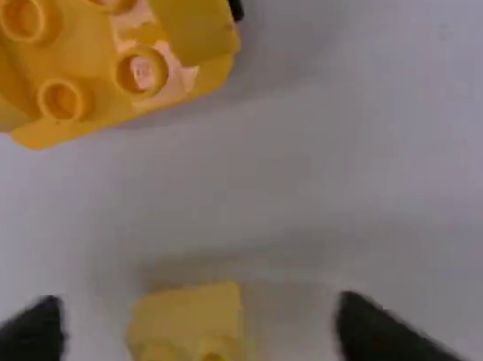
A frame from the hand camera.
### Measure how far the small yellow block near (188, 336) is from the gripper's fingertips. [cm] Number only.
0.7

